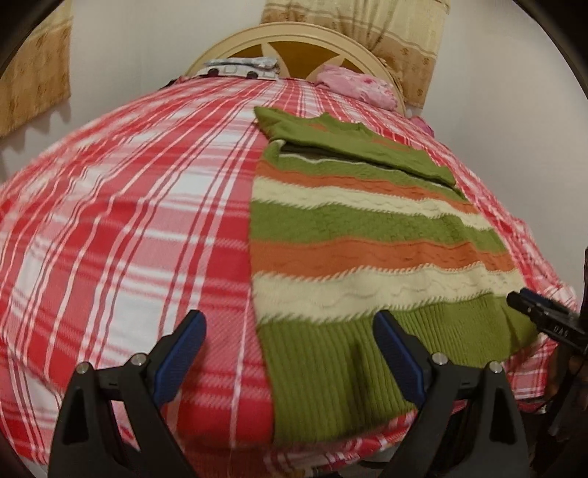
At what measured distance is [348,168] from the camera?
29.2 centimetres

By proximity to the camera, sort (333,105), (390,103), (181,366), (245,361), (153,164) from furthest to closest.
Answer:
1. (390,103)
2. (333,105)
3. (153,164)
4. (245,361)
5. (181,366)

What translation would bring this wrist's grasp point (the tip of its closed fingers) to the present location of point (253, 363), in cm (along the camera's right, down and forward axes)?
(-2.0, 3.2, -0.9)

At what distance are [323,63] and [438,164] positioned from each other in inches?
57.61

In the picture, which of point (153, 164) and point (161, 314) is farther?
point (153, 164)

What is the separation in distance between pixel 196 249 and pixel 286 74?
1855 mm

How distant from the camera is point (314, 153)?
316 millimetres

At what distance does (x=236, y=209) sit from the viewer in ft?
0.67

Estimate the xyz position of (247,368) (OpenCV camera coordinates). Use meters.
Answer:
(-0.024, 0.069, 0.118)

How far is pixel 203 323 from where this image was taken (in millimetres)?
111

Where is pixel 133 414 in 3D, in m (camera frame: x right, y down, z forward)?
(-0.046, 0.049, 0.041)

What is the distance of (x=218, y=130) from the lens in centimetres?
35.3

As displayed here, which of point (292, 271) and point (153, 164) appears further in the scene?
point (153, 164)

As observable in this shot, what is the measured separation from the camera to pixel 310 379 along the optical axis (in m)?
0.11

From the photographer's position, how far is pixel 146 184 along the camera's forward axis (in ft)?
0.68

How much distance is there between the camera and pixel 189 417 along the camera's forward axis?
9.0cm

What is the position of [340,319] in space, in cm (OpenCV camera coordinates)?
(3.4, 4.5, 13.9)

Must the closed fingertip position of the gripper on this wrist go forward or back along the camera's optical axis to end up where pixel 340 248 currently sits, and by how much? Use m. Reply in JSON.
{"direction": "forward", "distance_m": 0.051}

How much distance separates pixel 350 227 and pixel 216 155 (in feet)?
0.68

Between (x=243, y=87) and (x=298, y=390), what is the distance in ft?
3.57

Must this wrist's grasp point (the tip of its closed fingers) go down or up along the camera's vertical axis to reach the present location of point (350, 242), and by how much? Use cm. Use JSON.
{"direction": "up", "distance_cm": 4.2}

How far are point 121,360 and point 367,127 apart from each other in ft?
2.29

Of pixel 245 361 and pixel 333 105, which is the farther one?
pixel 333 105

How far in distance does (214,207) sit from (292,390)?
0.17 meters

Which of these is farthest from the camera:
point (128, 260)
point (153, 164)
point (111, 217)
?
point (153, 164)

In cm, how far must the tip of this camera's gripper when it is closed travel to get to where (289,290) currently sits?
1.8

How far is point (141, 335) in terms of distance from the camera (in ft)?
0.38
